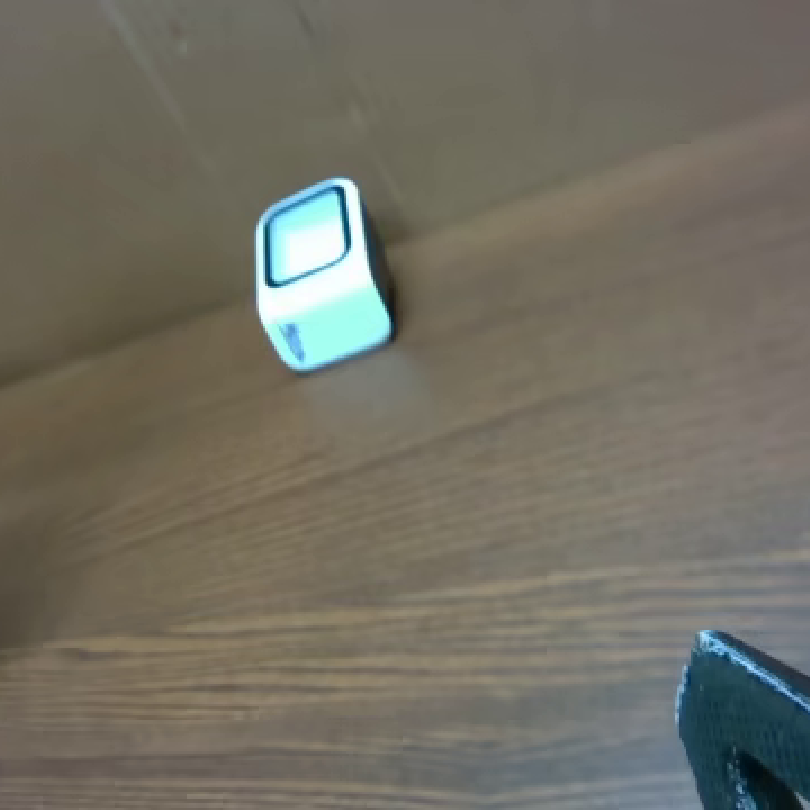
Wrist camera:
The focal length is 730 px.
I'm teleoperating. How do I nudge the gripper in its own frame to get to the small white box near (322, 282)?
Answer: 0.2 inches to the left, 2.5 inches down and 16.8 inches forward.
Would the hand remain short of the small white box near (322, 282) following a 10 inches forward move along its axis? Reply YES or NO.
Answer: YES.
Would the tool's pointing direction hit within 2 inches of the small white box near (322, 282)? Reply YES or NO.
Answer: NO.
